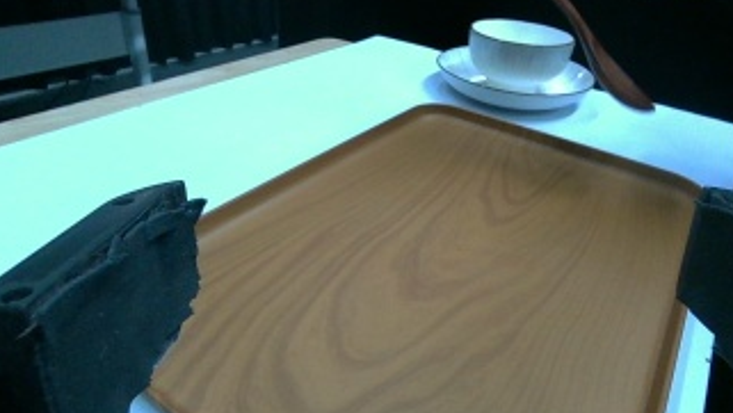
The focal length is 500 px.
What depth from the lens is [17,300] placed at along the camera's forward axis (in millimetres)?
59

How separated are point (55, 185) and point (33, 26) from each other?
5.091 ft

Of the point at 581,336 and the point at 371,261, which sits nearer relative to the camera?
the point at 581,336

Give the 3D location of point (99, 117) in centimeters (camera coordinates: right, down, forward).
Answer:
(-24.6, -8.3, 46.5)

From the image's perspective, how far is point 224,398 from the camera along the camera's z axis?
0.22m

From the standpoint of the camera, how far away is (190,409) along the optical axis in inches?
8.51

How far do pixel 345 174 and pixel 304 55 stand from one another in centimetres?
39.1

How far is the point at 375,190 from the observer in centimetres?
37.0

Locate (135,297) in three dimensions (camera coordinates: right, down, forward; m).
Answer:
(-0.034, 0.014, 0.076)

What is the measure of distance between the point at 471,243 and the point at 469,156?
0.12 metres

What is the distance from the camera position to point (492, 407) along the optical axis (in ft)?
0.73

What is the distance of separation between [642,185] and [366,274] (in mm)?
253

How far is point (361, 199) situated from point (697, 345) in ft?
0.72

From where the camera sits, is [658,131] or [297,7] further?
[297,7]

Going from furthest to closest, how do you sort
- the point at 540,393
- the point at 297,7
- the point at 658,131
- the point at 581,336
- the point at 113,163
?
the point at 297,7 → the point at 658,131 → the point at 113,163 → the point at 581,336 → the point at 540,393

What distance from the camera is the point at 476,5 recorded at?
33.39 inches

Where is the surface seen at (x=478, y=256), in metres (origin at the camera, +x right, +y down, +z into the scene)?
(0.071, 0.031, 0.310)

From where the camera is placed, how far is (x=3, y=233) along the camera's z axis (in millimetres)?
315

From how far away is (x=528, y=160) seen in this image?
424mm

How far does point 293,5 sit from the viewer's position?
117.4 centimetres

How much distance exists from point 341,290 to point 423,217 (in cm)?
9.2

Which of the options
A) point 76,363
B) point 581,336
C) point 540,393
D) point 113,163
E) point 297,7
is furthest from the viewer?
point 297,7
